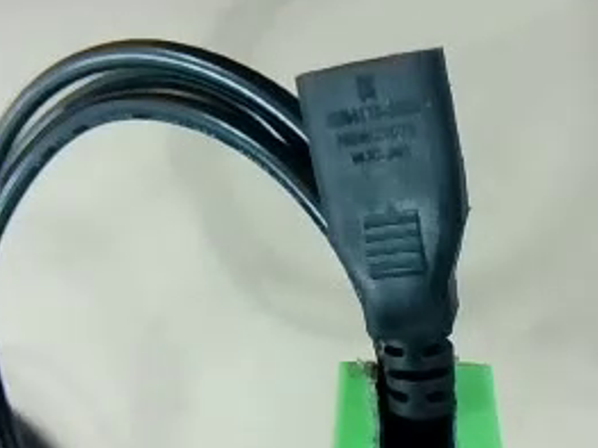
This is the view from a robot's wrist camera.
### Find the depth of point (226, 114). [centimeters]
Close to 15.6 cm.

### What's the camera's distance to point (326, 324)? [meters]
Around 0.303 m.

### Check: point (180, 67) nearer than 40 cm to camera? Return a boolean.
true

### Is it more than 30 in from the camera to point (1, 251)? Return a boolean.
false

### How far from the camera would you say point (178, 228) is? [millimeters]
Approximately 312 mm.

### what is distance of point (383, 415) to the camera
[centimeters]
The camera is 14.3 cm from point (383, 415).

